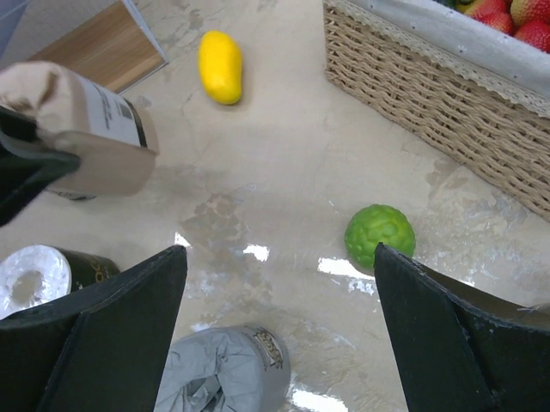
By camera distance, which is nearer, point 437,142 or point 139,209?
point 437,142

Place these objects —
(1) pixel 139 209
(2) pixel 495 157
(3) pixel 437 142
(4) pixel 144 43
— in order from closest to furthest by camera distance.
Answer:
(2) pixel 495 157, (3) pixel 437 142, (1) pixel 139 209, (4) pixel 144 43

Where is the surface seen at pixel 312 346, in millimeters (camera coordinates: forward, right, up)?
(387, 35, -155)

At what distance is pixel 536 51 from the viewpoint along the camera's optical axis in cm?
24.7

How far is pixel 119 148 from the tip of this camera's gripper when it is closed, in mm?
213

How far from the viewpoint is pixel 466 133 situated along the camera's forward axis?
367mm

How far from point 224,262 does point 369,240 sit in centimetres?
19.0

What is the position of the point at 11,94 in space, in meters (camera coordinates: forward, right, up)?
(0.263, -0.213, 0.092)

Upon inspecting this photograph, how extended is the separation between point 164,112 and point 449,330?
53.7cm

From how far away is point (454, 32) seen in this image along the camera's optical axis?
0.27 metres

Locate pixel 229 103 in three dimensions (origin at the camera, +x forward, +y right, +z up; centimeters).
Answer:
(49.1, -7.6, 15.7)

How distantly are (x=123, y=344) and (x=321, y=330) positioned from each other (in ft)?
1.07

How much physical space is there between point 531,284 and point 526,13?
0.27m

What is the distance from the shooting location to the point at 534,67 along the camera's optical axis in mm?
250

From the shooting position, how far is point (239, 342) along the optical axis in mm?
294

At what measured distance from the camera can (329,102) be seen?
478 mm

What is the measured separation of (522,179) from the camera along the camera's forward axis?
14.13 inches

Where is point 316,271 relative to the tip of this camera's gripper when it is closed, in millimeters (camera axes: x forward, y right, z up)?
(262, 44, -56)

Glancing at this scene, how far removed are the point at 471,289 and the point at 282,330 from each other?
33.3cm

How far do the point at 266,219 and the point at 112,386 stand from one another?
36.1 centimetres

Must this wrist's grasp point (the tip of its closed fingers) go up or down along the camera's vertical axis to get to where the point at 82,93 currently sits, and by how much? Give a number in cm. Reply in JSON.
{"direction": "up", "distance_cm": 11.1}

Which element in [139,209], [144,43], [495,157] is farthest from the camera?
[144,43]

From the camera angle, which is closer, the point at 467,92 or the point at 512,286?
the point at 467,92

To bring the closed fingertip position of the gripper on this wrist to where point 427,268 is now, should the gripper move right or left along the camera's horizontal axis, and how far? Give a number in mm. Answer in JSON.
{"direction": "right", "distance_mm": 49}

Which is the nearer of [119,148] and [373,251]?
[119,148]

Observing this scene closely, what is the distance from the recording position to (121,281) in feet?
0.33

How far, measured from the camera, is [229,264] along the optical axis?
1.430 ft
